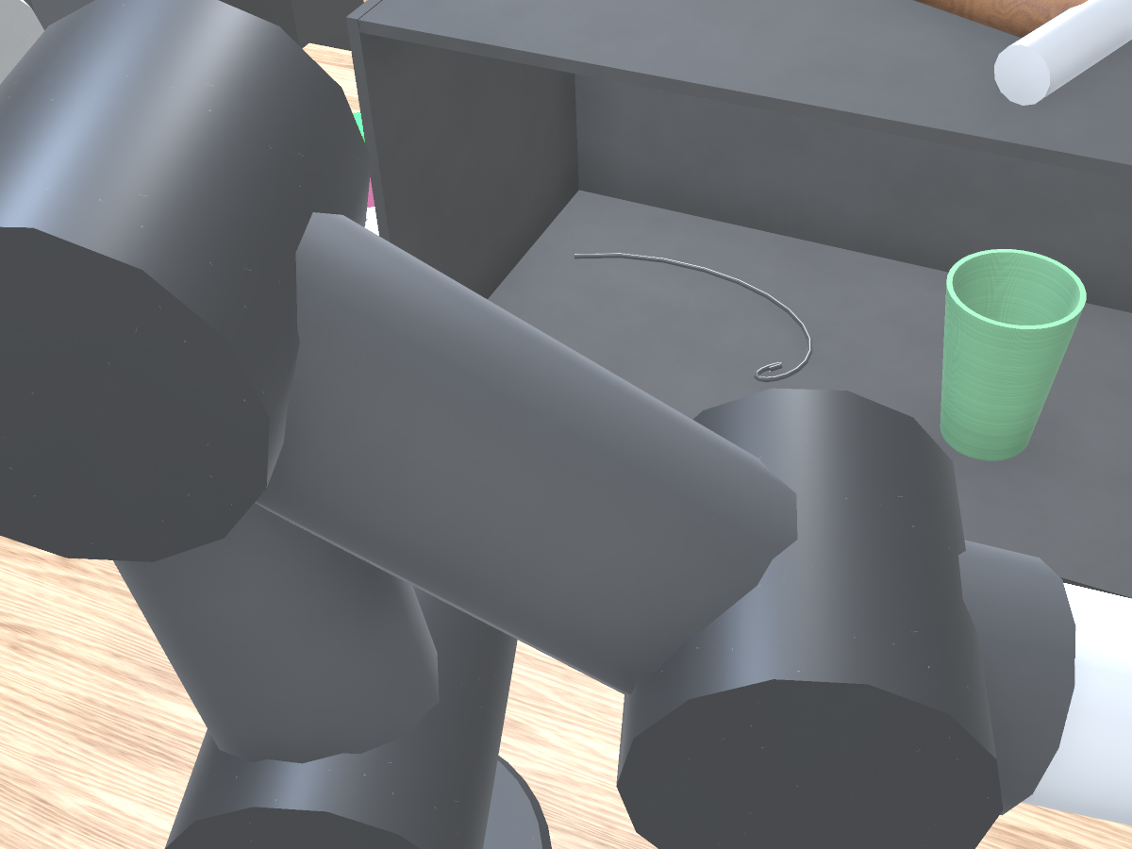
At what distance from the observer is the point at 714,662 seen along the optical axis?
37.9 centimetres

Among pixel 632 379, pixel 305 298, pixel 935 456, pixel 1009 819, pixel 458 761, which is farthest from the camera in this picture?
pixel 632 379

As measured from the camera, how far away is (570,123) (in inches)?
37.74

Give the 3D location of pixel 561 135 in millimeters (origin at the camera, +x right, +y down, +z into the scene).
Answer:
(-3, -197, 951)

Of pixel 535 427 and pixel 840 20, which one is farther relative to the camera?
pixel 840 20

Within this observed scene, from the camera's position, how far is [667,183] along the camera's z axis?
96.7cm

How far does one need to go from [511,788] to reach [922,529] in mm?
258

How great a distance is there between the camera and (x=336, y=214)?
0.39 m

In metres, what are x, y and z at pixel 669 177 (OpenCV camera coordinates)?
(0.071, -0.170, 0.963)

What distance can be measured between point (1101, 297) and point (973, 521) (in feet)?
0.72

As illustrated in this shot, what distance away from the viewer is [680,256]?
0.94 m

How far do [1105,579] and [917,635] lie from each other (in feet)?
1.23

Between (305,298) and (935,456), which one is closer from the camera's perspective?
(305,298)

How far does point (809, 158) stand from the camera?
906mm

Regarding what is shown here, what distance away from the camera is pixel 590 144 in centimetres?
97.5

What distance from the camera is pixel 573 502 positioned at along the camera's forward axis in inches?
14.82

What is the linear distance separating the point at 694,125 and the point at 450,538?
60.9 centimetres
